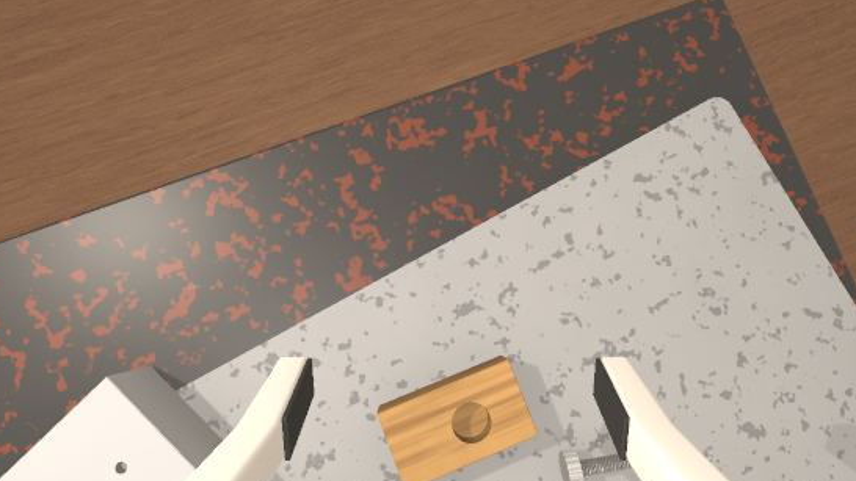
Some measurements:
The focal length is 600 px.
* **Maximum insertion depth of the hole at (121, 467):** 0.006 m
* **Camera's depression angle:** 84°
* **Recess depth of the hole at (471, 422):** 0.013 m
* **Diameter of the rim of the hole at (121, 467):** 0.005 m
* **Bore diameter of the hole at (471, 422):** 0.019 m
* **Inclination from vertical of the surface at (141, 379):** 0°
